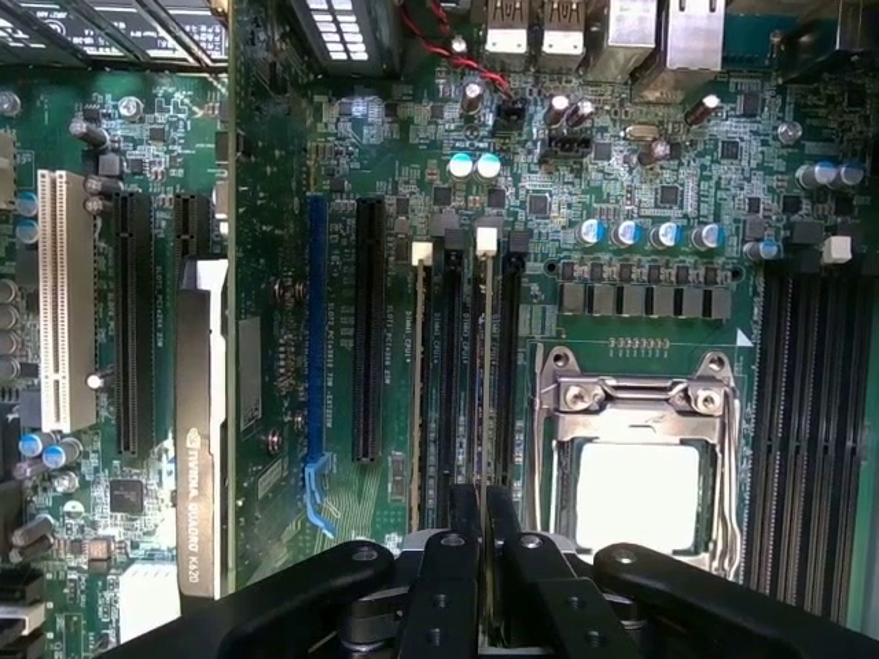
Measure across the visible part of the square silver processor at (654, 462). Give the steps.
Actual size ≈ 7.5 cm
Endpoints: (527, 458), (736, 465)
Size in pixels = sqrt((736 - 527)^2 + (465 - 458)^2) = 209 px
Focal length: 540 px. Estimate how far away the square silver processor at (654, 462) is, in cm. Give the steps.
Depth = focal length * actual size / size in pixels = 540 * 7.5 / 209 = 19.4 cm
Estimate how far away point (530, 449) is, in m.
0.19
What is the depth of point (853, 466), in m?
0.20
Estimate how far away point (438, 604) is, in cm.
8.6
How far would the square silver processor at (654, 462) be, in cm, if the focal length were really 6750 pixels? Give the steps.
Depth = focal length * actual size / size in pixels = 6750 * 7.5 / 209 = 242.2 cm
